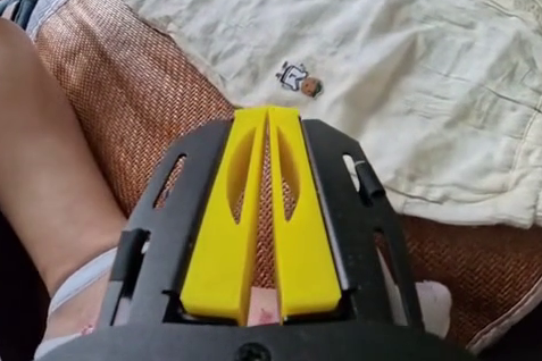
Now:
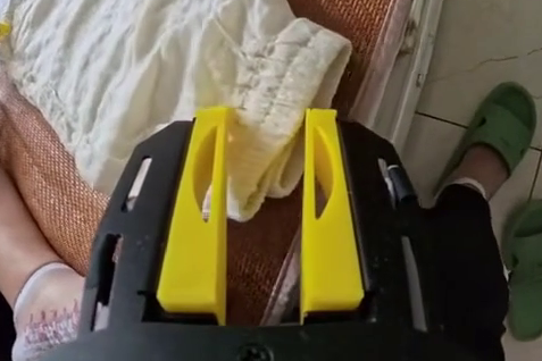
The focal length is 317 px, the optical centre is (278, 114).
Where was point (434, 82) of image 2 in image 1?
hidden
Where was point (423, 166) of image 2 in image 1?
hidden
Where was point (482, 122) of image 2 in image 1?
out of view
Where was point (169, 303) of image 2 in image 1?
on the gripper
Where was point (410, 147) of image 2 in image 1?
hidden
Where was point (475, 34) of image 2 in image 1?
out of view
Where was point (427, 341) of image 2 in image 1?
on the gripper
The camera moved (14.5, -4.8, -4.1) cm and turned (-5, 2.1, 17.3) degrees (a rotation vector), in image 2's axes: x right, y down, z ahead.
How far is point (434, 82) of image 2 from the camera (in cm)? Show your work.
Same point in image 1: hidden, so can't triangulate
Depth ≈ 62.7 cm
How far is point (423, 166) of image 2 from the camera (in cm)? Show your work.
Same point in image 1: hidden, so can't triangulate
Depth ≈ 60.7 cm
